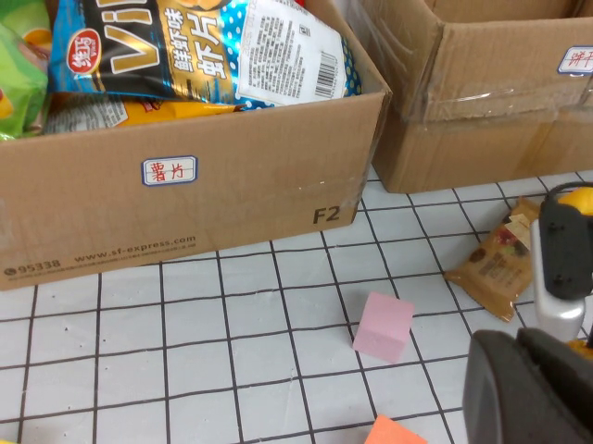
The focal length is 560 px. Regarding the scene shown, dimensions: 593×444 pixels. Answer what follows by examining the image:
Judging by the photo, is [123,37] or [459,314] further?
[459,314]

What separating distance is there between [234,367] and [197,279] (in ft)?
0.279

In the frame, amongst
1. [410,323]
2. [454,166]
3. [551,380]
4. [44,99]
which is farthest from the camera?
[454,166]

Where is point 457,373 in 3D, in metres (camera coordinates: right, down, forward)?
(0.123, 0.108, 0.420)

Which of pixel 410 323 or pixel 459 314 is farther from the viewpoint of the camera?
pixel 459 314

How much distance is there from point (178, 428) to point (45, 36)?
289mm

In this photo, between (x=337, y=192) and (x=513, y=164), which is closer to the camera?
(x=337, y=192)

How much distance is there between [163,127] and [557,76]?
1.040 feet

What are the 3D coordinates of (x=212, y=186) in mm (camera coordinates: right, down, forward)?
(-59, -32, 413)

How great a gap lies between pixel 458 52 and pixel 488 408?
37.1cm

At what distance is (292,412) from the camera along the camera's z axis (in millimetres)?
389

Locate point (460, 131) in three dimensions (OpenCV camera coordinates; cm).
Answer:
(14.4, -8.4, 48.4)

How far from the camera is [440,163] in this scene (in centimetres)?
51.4

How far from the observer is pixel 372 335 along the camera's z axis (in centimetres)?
40.5

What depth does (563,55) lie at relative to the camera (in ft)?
1.446

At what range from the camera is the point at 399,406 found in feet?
1.308

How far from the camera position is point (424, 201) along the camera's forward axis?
1.774 feet

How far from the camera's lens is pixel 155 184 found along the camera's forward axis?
393 mm

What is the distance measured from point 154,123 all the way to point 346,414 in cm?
23.6

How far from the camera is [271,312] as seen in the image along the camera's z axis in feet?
1.451

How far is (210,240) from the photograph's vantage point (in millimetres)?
463

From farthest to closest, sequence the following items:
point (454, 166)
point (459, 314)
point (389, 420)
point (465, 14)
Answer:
1. point (465, 14)
2. point (454, 166)
3. point (459, 314)
4. point (389, 420)

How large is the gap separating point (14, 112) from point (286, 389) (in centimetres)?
25.1
